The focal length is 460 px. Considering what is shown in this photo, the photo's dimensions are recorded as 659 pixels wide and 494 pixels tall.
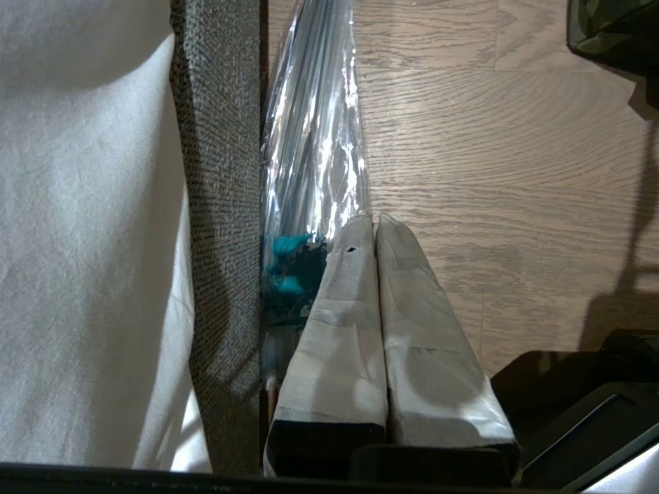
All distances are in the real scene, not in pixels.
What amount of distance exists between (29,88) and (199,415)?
17.5 cm

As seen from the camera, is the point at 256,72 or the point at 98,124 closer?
the point at 98,124

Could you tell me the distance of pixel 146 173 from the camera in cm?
16.9

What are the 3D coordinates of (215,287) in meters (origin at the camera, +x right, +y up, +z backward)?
(-0.072, -0.026, -0.284)

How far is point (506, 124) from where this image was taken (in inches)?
21.07

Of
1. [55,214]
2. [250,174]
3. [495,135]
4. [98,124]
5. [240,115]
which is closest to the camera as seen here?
[55,214]

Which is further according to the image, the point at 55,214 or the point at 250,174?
the point at 250,174

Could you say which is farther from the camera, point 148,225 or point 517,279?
point 517,279

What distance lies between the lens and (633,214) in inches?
21.34

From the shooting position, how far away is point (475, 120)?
536 millimetres

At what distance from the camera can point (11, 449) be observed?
105 millimetres

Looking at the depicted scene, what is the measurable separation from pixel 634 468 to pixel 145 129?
374 millimetres

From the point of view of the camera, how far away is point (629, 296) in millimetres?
553

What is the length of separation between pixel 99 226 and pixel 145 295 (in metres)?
0.042

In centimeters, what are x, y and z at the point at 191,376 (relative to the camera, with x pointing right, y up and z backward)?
(-7.6, -7.1, -24.6)

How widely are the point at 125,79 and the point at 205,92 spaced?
0.089 meters

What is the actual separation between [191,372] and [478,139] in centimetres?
43.1

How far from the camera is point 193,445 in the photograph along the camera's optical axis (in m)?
0.230

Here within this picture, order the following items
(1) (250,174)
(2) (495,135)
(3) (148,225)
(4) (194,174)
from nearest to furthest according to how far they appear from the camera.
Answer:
(3) (148,225)
(4) (194,174)
(1) (250,174)
(2) (495,135)

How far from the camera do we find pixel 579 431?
0.369 m

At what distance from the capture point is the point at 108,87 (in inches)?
6.23

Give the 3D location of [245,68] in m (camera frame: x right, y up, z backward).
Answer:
(-0.066, 0.139, -0.355)

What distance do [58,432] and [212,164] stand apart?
18.1 cm
